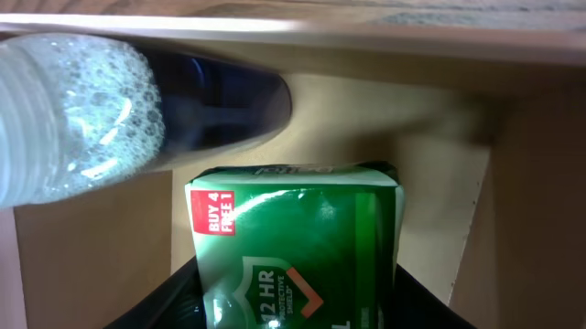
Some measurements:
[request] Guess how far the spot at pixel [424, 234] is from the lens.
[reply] 152 millimetres.
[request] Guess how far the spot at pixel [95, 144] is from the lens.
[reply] 73 millimetres.
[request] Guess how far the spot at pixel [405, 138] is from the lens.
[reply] 147 millimetres.
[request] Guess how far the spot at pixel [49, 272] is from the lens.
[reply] 133 millimetres.
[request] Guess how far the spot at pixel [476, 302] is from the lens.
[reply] 133 millimetres.
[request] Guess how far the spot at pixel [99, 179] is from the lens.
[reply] 77 millimetres.
